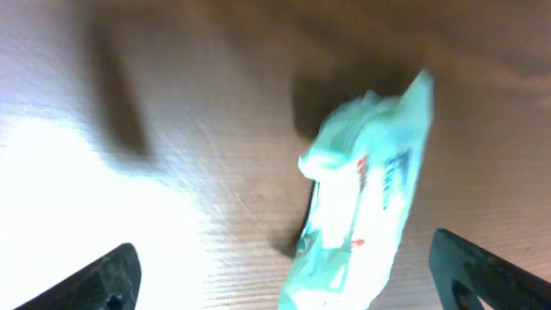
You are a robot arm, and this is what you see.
[request] I'd like the distance from the camera to the spot at (505, 7). Reply in plain English.
[reply] It's about 0.159 metres away.
[request] Could you estimate how far the spot at (314, 130) is from the camera? Reply in plain English.
[reply] 0.147 metres or so.
[request] How far do you reckon the spot at (550, 47) is from the spot at (484, 186)? Reply in plain English.
[reply] I'd say 0.094 metres.
[request] What distance separates the spot at (510, 97) from the camera? Reply in plain English.
[reply] Looks like 0.186 metres.
[request] Looking at this photo, what's the depth of the spot at (484, 186)? Reply in plain English.
[reply] The camera is 0.210 metres from the spot at (484, 186).
[request] What distance is there between the spot at (314, 130) and the spot at (505, 7)? Reply in plain English.
[reply] About 0.124 metres.
